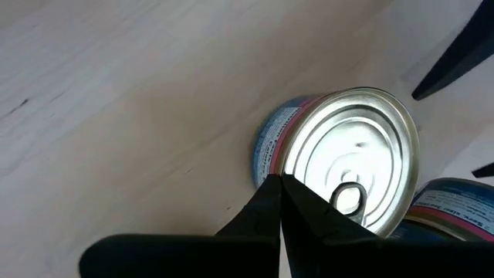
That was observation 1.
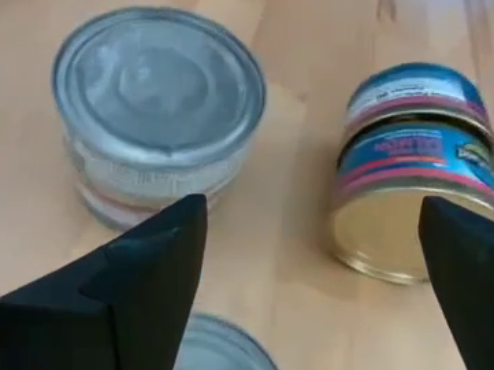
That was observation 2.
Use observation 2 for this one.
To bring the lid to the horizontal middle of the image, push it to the right.
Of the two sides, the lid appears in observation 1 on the right.
